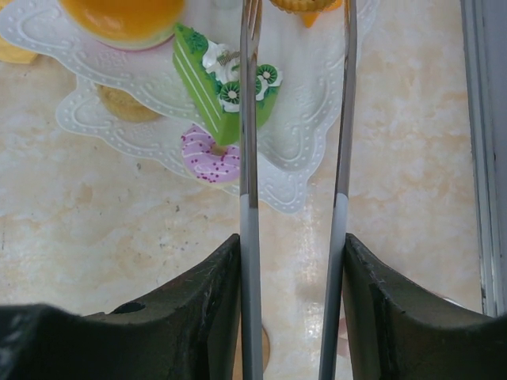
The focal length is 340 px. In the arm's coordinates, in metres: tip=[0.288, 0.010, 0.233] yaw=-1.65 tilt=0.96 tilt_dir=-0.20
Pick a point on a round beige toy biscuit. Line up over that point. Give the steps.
Round beige toy biscuit: pixel (120, 103)
Spot straight below the gripper: (262, 227)
Gap right in the image ≈ -0.132 m
Gap up in the image ≈ 0.111 m
Image right, in the arm's axes = (cos(yaw), sin(yaw)) = (cos(-1.65), sin(-1.65)) = (-0.079, -0.997)
Image up, in the arm's axes = (-sin(yaw), cos(yaw)) = (0.997, -0.079)
Move = gap right * image right + gap up * image up = -0.132 * (-0.079, -0.997) + 0.111 * (0.997, -0.079) = (0.121, 0.123) m
Goal = tip + move = (0.288, 0.010) + (0.121, 0.123) = (0.409, 0.133) m
Distance to move = sqrt(0.121^2 + 0.123^2) = 0.173 m
Lined up before moving (within 0.02 m)? 0.173 >= 0.02, so no
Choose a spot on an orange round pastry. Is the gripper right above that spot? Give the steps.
Orange round pastry: pixel (131, 24)
Spot straight below the gripper: (262, 227)
Gap right in the image ≈ -0.085 m
Gap up in the image ≈ 0.117 m
Image right, in the arm's axes = (cos(yaw), sin(yaw)) = (cos(-1.65), sin(-1.65)) = (-0.079, -0.997)
Image up, in the arm's axes = (-sin(yaw), cos(yaw)) = (0.997, -0.079)
Move = gap right * image right + gap up * image up = -0.085 * (-0.079, -0.997) + 0.117 * (0.997, -0.079) = (0.123, 0.076) m
Goal = tip + move = (0.288, 0.010) + (0.123, 0.076) = (0.411, 0.086) m
Distance to move = sqrt(0.123^2 + 0.076^2) = 0.145 m
Lined up (within 0.02 m)? 0.145 >= 0.02, so no
